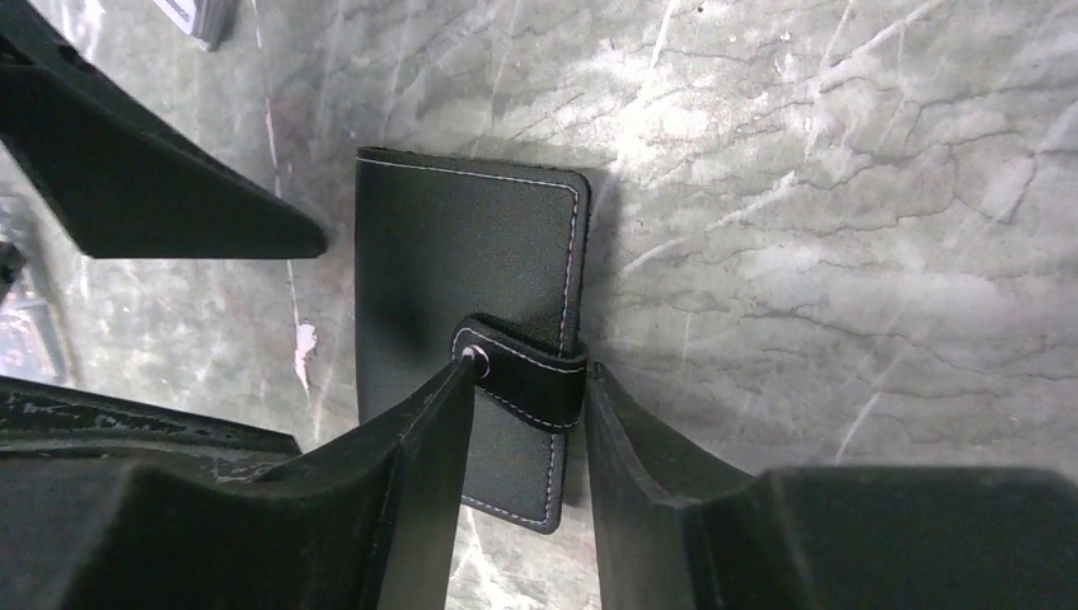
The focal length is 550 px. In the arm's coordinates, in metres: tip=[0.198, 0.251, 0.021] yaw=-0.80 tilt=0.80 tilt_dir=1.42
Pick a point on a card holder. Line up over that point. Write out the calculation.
Card holder: pixel (469, 225)
Going straight down, the gripper lands at: (527, 371)
Offset right in the picture ≈ -0.017 m
Offset up in the picture ≈ 0.039 m
Picture right, in the arm's axes = (cos(yaw), sin(yaw)) = (cos(-0.80), sin(-0.80)) = (0.697, -0.717)
Picture up, in the arm's axes = (-sin(yaw), cos(yaw)) = (0.717, 0.697)
Move = offset right × picture right + offset up × picture up = -0.017 × (0.697, -0.717) + 0.039 × (0.717, 0.697) = (0.016, 0.039) m
Goal = tip + move = (0.198, 0.251) + (0.016, 0.039) = (0.214, 0.290) m
Distance to move = √(0.016² + 0.039²) = 0.042 m
Lined up before moving (within 0.02 m)? 0.042 ≥ 0.02, so no
